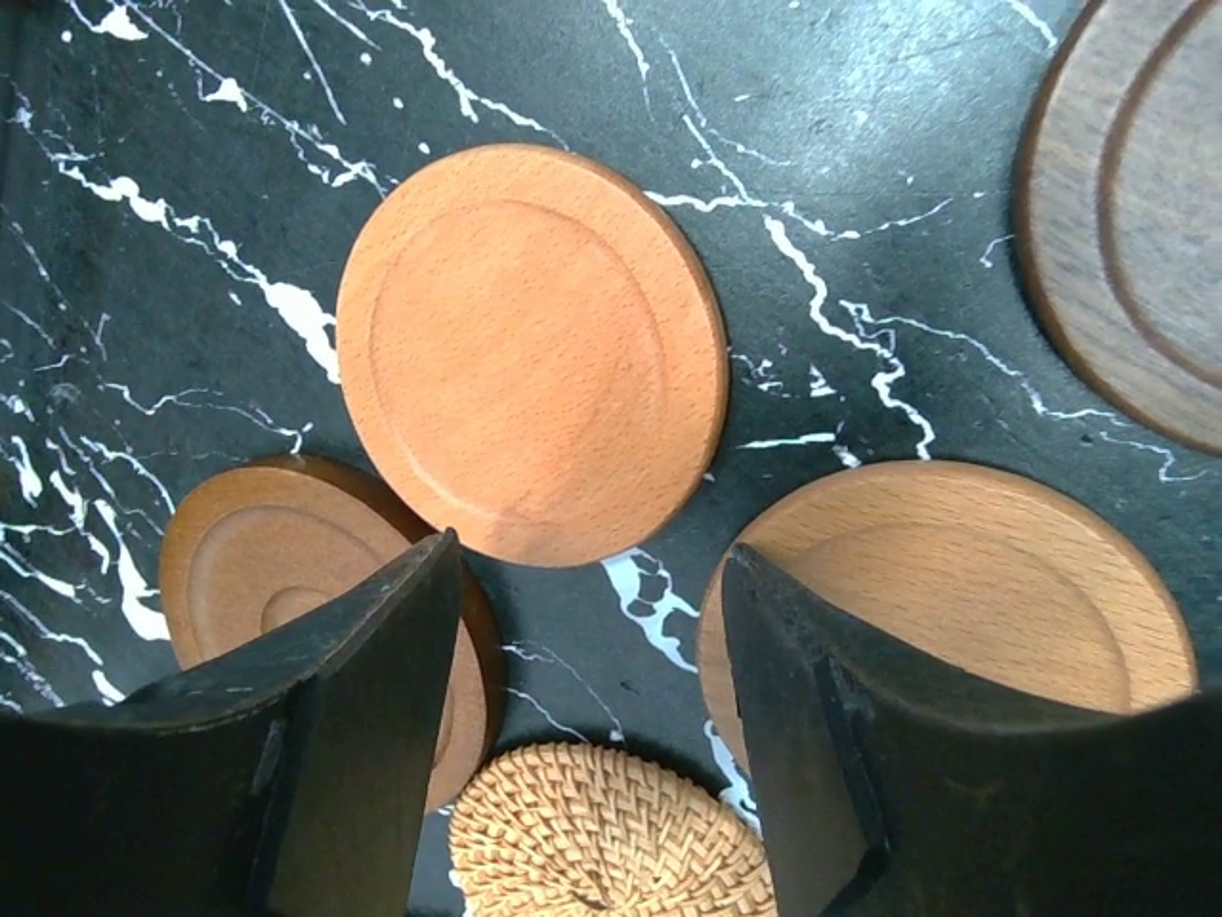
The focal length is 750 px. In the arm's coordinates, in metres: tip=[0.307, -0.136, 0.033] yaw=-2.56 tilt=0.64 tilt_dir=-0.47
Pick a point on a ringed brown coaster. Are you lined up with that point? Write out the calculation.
Ringed brown coaster: at (531, 339)
Spot straight below the gripper: (610, 533)
Gap right in the picture ≈ -0.018 m
Gap up in the picture ≈ 0.040 m
Picture right, in the arm's axes = (cos(yaw), sin(yaw)) = (cos(-2.56), sin(-2.56)) = (-0.836, -0.549)
Picture up, in the arm's axes = (-sin(yaw), cos(yaw)) = (0.549, -0.836)
Move = gap right × picture right + gap up × picture up = -0.018 × (-0.836, -0.549) + 0.040 × (0.549, -0.836) = (0.037, -0.024) m
Target = tip + move = (0.307, -0.136) + (0.037, -0.024) = (0.344, -0.160) m
Distance to move = √(0.037² + (-0.024)²) = 0.044 m
Lined up (within 0.02 m)? 0.044 ≥ 0.02, so no
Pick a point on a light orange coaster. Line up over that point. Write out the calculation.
Light orange coaster: at (978, 564)
Spot straight below the gripper: (610, 533)
Gap right in the picture ≈ 0.071 m
Gap up in the picture ≈ 0.005 m, after correcting for the viewing angle (in raw pixels, the point is below the landing spot)
Picture right, in the arm's axes = (cos(yaw), sin(yaw)) = (cos(-2.56), sin(-2.56)) = (-0.836, -0.549)
Picture up, in the arm's axes = (-sin(yaw), cos(yaw)) = (0.549, -0.836)
Move = gap right × picture right + gap up × picture up = 0.071 × (-0.836, -0.549) + 0.005 × (0.549, -0.836) = (-0.057, -0.043) m
Target = tip + move = (0.307, -0.136) + (-0.057, -0.043) = (0.250, -0.179) m
Distance to move = √((-0.057)² + (-0.043)²) = 0.071 m
Lined up already (within 0.02 m)? 0.071 ≥ 0.02, so no
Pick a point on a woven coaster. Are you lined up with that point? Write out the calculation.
Woven coaster: at (562, 830)
Spot straight below the gripper: (610, 533)
Gap right in the picture ≈ -0.014 m
Gap up in the picture ≈ -0.089 m
Picture right, in the arm's axes = (cos(yaw), sin(yaw)) = (cos(-2.56), sin(-2.56)) = (-0.836, -0.549)
Picture up, in the arm's axes = (-sin(yaw), cos(yaw)) = (0.549, -0.836)
Move = gap right × picture right + gap up × picture up = -0.014 × (-0.836, -0.549) + (-0.089) × (0.549, -0.836) = (-0.037, 0.082) m
Target = tip + move = (0.307, -0.136) + (-0.037, 0.082) = (0.270, -0.054) m
Distance to move = √((-0.037)² + 0.082²) = 0.090 m
Lined up (within 0.02 m)? 0.090 ≥ 0.02, so no
